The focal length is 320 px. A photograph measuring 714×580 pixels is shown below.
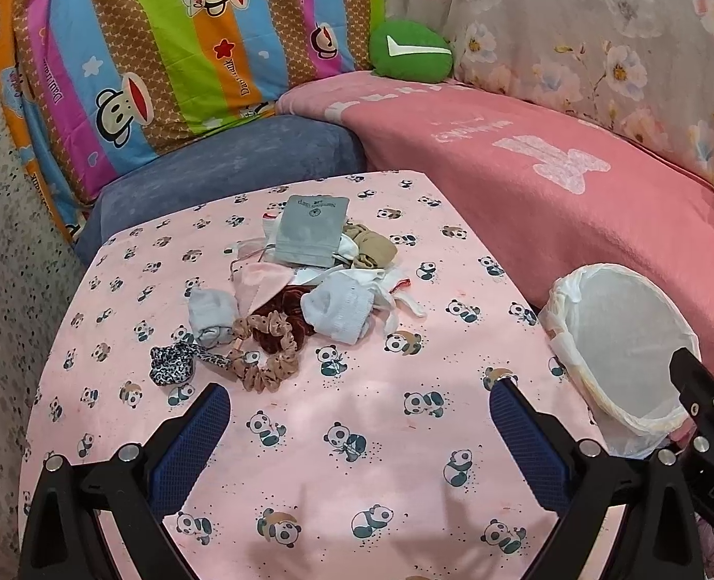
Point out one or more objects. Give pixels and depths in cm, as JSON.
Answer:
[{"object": "pink panda-print tablecloth", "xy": [353, 470], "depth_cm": 22.2}, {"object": "beige scrunchie", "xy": [266, 351], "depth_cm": 30.6}, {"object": "green plush", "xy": [410, 49], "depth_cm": 100.1}, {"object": "grey pouch", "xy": [308, 230], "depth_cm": 35.6}, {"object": "leopard-print scrunchie", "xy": [172, 364], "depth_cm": 27.3}, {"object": "striped cartoon cushion", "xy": [157, 57], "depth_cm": 58.6}]

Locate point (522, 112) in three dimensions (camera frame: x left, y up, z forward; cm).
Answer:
(-49.9, 53.6, 75.8)

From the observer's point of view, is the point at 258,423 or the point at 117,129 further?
the point at 117,129

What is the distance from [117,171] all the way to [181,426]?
1.015 metres

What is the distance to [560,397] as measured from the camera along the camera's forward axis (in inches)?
9.56

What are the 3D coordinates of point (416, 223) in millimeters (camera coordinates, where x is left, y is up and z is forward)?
(-85, 95, 443)

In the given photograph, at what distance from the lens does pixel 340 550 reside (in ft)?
0.575

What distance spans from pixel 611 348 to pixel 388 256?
409 mm

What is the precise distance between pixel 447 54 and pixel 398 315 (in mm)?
1259

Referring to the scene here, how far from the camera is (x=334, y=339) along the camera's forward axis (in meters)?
0.295

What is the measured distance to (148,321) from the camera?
1.127 feet

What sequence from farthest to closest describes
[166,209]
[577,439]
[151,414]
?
[166,209], [151,414], [577,439]

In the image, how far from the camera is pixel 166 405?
0.266 m

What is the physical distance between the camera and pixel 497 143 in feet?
1.823

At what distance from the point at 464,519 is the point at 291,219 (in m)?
0.348

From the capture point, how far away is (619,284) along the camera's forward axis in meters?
0.343

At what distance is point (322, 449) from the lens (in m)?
0.235

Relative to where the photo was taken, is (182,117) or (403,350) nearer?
(403,350)
